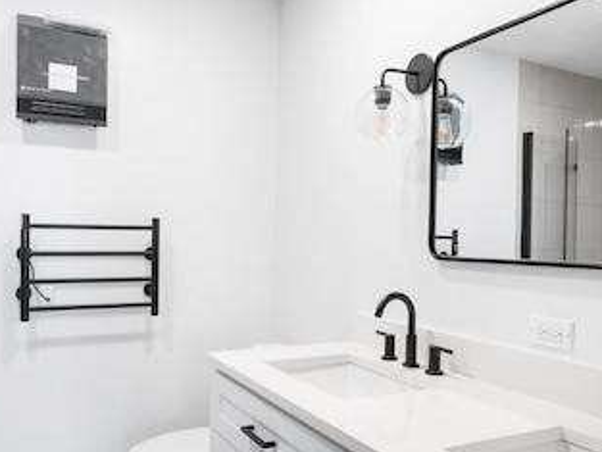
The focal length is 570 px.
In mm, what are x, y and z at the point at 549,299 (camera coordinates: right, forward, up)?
(634, 1483, -190)

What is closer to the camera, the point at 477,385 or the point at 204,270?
the point at 477,385

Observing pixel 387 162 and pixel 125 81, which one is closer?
pixel 387 162

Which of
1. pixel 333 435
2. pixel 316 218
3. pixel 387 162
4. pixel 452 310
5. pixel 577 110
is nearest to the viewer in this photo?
pixel 333 435

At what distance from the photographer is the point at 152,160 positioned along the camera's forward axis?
2605 mm

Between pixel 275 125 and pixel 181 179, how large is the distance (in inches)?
22.3

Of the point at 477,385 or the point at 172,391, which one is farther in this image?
the point at 172,391

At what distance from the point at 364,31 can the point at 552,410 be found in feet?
4.98

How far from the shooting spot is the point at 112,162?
2512mm

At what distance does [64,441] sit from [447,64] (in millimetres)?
2128

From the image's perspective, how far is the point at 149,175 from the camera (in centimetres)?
260

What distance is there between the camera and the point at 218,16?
2.77 metres

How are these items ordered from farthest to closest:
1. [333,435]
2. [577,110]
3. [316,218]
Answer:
[316,218], [577,110], [333,435]

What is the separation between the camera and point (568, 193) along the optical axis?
1467 millimetres

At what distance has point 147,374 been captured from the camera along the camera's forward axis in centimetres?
255

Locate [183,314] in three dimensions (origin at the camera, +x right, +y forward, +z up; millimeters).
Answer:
(-557, 2653, -420)

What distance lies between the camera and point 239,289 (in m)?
2.79

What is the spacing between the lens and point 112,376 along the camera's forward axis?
8.13 feet

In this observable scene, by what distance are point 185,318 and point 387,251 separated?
1.09 m

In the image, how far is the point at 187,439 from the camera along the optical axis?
89.0 inches

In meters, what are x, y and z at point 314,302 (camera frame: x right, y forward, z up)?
(0.06, 2.51, -0.34)

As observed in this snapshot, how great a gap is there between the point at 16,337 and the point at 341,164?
4.99 ft

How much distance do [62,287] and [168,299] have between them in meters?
0.47
